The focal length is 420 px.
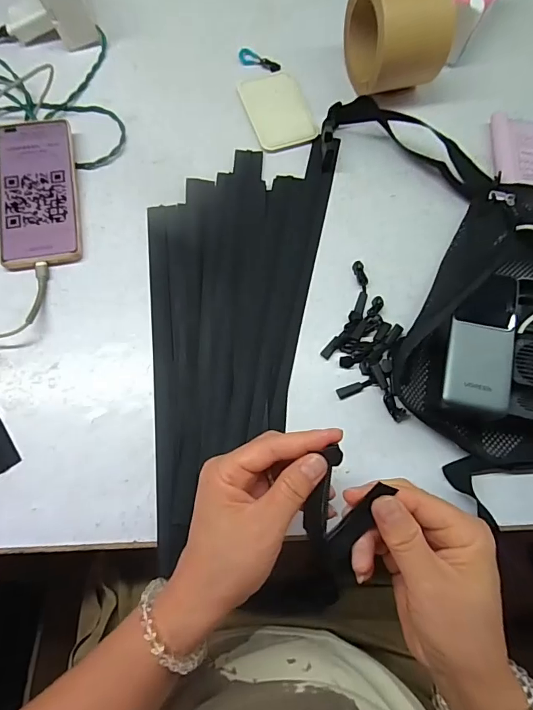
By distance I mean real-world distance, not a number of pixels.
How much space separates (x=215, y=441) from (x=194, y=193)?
0.834 ft

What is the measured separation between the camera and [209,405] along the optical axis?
0.376 metres

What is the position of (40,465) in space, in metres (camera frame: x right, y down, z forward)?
(-0.196, 0.096, 0.363)

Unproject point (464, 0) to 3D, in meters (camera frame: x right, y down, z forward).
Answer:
(0.214, -0.384, 0.462)

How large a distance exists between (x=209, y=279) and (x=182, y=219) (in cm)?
7.6

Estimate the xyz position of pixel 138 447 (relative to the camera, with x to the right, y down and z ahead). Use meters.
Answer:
(-0.113, 0.082, 0.372)

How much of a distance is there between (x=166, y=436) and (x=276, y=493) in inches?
5.71

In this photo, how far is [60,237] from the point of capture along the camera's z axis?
416mm

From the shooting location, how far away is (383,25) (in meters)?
0.414

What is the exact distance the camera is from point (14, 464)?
360 millimetres

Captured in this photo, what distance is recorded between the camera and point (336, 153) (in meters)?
0.474

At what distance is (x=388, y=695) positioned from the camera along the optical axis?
0.334 meters

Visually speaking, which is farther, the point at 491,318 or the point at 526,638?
the point at 526,638

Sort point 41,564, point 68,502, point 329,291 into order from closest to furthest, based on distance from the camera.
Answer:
point 68,502
point 329,291
point 41,564

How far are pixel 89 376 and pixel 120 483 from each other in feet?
0.331

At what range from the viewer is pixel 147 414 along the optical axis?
380 mm

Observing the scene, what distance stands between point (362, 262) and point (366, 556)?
0.277 meters

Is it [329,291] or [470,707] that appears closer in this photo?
[470,707]

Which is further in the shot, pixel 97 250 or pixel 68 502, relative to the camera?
pixel 97 250

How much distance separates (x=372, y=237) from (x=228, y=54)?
292mm

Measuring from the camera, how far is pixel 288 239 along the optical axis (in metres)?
0.435

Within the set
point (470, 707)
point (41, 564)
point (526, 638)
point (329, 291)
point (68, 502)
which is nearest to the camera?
point (470, 707)

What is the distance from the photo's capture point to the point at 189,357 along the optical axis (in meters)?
0.389
